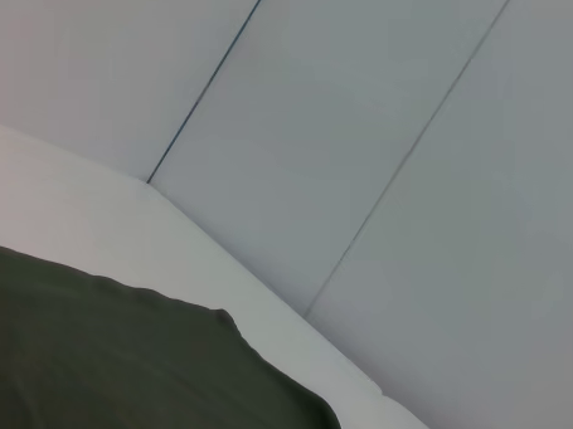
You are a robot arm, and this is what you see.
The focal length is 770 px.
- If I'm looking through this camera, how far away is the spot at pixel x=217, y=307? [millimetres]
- 891 millimetres
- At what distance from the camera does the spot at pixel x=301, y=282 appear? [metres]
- 1.137 metres
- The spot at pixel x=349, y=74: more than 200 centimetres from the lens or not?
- No
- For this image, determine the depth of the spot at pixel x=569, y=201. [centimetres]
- 95.7 centimetres
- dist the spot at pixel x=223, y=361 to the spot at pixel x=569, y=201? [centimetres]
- 50.0 centimetres
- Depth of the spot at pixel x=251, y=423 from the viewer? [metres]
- 0.627 metres
